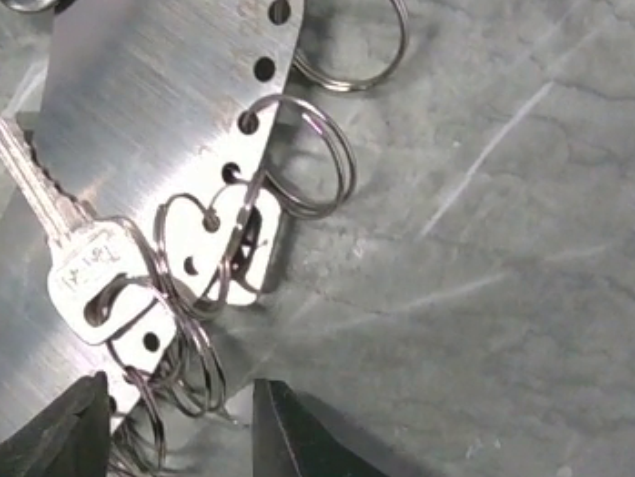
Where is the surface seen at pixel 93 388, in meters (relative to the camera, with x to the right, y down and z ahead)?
(-0.039, 0.026, 0.131)

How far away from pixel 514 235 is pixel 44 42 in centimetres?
10.0

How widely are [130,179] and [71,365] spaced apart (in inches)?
1.81

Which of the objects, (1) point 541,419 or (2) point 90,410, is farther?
(1) point 541,419

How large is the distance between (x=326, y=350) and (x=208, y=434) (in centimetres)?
3.4

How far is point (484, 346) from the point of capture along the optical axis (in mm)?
139

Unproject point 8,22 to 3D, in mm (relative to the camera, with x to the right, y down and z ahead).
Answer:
(-65, -46, 163)

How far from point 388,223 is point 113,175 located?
2.17 inches

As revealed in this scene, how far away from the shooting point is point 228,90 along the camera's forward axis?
145 millimetres

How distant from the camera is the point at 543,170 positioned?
0.433 ft

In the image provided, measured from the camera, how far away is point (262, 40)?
142 mm

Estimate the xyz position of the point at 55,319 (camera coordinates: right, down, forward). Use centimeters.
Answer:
(-5.9, 1.8, 17.0)

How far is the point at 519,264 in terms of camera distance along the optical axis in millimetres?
136

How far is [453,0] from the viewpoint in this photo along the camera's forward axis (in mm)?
133

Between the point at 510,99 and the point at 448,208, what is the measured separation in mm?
20

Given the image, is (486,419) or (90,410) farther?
(486,419)

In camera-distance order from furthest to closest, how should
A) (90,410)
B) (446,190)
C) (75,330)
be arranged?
1. (75,330)
2. (446,190)
3. (90,410)

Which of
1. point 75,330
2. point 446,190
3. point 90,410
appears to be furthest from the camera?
point 75,330

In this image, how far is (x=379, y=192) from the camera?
0.142 meters

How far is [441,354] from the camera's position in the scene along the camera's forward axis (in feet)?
0.467

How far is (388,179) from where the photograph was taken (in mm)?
141

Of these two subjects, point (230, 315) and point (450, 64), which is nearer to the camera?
point (450, 64)

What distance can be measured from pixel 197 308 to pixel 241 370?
15 millimetres
